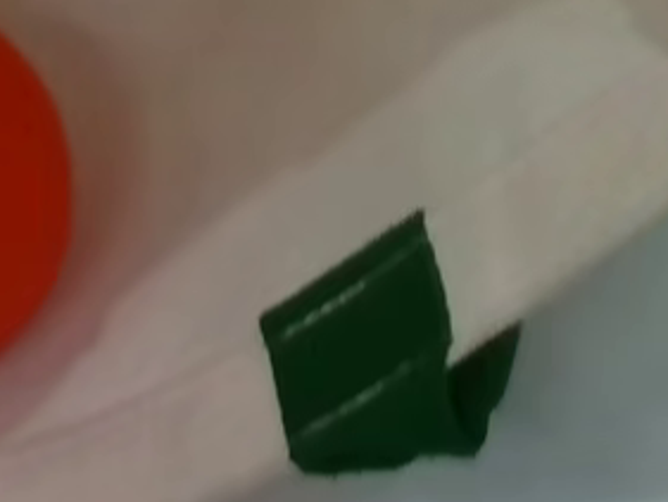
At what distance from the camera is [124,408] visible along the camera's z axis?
0.270 m

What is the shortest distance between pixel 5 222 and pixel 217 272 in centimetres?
4.2

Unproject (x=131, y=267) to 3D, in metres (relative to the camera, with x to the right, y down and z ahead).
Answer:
(-0.040, 0.003, 0.289)

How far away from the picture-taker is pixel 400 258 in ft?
0.783

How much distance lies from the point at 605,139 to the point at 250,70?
0.097 meters

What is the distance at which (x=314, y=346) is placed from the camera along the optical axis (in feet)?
0.803

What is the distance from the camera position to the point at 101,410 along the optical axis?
0.274 meters

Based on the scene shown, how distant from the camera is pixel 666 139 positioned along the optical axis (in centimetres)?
22.4

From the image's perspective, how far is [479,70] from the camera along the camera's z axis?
0.271 metres

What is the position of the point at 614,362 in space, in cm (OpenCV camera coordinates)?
(5.7, 2.3, 29.2)

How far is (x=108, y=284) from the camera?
288mm

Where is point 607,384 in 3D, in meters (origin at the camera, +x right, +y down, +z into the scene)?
(0.055, 0.027, 0.290)

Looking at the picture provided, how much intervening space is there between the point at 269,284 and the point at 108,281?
0.036m

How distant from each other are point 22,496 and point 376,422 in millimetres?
74

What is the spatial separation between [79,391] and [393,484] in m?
0.063

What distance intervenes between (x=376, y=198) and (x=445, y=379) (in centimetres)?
4.9

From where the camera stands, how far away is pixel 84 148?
0.993 feet

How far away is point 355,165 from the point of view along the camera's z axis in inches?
10.94
